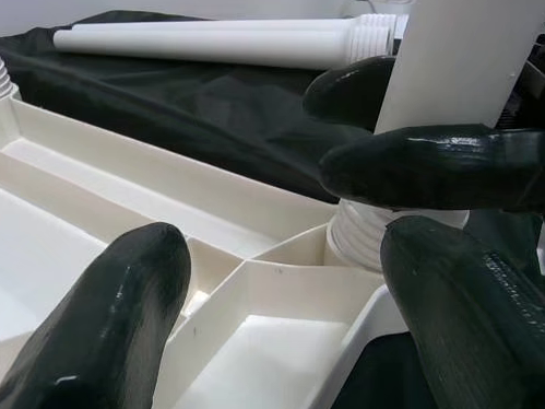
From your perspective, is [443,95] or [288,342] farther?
[288,342]

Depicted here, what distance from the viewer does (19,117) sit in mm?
334

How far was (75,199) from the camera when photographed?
0.811ft

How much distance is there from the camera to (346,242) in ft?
0.602

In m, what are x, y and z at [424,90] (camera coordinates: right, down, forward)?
(0.046, -0.035, 0.139)

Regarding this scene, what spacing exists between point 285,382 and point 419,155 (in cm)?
10.6

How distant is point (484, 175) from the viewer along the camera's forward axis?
0.122 m

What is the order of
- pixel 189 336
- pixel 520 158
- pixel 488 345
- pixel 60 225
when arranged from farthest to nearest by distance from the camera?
pixel 60 225, pixel 189 336, pixel 520 158, pixel 488 345

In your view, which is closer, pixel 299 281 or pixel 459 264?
pixel 459 264

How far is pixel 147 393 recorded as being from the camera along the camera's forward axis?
72 mm

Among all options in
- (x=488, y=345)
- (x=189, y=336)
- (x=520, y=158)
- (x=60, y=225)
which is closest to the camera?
(x=488, y=345)

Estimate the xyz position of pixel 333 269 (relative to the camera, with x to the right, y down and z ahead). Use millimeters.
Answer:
(25, 27, 186)

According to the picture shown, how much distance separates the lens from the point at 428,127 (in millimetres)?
127

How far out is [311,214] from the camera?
22.7 cm

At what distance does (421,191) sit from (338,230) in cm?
6.6

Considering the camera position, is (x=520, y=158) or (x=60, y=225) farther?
(x=60, y=225)

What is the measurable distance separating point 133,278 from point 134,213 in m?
0.162

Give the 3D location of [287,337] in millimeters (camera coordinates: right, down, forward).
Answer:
(7, 59, 196)

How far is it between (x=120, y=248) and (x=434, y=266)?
2.20 inches

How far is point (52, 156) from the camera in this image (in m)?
0.329

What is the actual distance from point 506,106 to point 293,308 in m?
0.116

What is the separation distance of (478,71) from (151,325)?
0.373 ft

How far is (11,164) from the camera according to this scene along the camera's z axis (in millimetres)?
270
